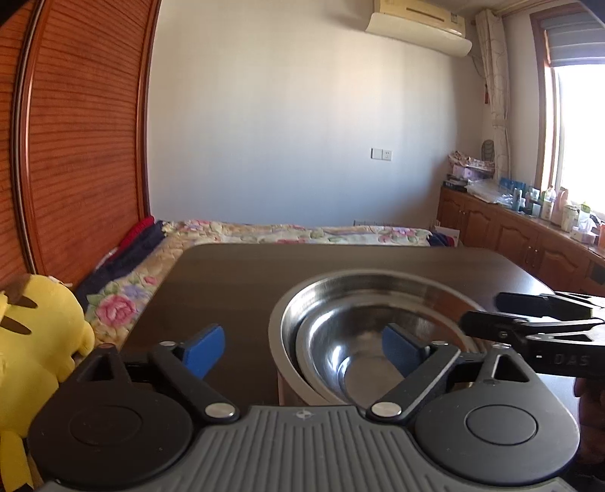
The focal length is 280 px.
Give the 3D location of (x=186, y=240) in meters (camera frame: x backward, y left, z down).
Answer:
(-1.150, 0.518, -0.100)

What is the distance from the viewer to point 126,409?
53mm

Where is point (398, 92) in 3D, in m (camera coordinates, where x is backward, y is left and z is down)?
(-1.844, -0.733, -1.345)

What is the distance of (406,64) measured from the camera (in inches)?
68.70

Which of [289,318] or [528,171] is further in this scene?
[528,171]

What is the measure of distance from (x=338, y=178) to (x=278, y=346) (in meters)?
2.078

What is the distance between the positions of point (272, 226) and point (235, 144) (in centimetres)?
91.6

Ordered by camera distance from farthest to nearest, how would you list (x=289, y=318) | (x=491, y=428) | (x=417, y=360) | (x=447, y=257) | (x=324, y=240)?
(x=324, y=240) → (x=447, y=257) → (x=289, y=318) → (x=417, y=360) → (x=491, y=428)

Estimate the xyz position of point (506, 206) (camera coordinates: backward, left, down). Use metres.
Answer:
(-1.467, -1.300, -0.371)

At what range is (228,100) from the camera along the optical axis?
5.890 ft

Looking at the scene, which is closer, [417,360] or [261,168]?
[417,360]

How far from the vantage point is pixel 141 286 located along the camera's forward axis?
74.3 cm

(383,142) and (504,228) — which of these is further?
(383,142)

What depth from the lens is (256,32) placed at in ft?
5.195

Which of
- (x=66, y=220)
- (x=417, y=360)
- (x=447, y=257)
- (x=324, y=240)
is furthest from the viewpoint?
(x=324, y=240)

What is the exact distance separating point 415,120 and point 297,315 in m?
2.283

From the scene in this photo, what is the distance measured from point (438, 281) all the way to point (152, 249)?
101.5 cm

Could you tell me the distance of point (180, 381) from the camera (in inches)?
2.78

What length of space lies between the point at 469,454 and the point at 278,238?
130.9cm

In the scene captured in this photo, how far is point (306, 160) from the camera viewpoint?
6.667ft

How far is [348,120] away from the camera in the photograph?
6.325 ft

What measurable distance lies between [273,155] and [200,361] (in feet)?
6.818

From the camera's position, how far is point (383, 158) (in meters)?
2.054
